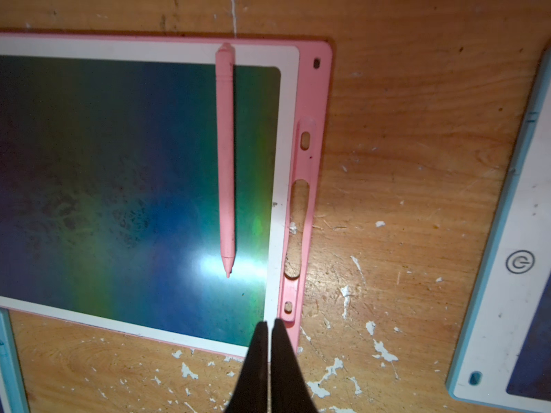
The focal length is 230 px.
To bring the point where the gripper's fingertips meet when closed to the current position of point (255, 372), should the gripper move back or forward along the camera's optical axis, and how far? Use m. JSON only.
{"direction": "back", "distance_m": 0.028}

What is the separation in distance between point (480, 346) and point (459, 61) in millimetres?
149

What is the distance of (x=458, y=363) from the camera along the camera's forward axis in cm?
14.6

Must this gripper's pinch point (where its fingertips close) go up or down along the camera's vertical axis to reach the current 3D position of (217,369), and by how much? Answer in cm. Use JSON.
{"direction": "down", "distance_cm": 6.9}

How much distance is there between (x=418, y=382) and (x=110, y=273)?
0.743ft

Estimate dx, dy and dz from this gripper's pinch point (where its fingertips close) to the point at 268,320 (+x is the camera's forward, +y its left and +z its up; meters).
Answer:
(0.063, 0.004, -0.023)

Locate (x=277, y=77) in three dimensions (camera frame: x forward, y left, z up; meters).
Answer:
(0.121, -0.001, 0.064)

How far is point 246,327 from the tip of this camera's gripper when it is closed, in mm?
77

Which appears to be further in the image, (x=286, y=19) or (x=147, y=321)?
(x=147, y=321)

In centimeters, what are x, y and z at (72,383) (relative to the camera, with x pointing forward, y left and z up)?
(21.2, 18.7, -15.2)

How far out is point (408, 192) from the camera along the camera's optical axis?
0.128m

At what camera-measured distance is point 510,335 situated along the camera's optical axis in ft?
0.447

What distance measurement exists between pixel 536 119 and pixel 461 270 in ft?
0.254

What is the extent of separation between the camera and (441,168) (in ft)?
0.402

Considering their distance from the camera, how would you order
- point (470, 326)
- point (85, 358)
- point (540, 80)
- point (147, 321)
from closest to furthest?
point (540, 80) → point (470, 326) → point (147, 321) → point (85, 358)

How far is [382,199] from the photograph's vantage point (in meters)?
0.131

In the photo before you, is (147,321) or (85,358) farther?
(85,358)

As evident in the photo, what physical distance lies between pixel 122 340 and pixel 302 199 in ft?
0.604

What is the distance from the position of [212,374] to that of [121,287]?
9.5 centimetres

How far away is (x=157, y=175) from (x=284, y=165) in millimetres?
81

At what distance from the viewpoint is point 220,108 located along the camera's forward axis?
0.128m

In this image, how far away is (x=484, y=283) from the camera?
0.429 ft

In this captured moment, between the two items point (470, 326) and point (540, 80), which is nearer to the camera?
point (540, 80)

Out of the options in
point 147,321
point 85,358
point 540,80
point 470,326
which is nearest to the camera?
point 540,80

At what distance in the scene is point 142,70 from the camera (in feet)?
0.426

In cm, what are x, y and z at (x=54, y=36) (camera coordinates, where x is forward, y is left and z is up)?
(13.1, 12.9, 9.3)

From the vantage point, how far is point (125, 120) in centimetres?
13.8
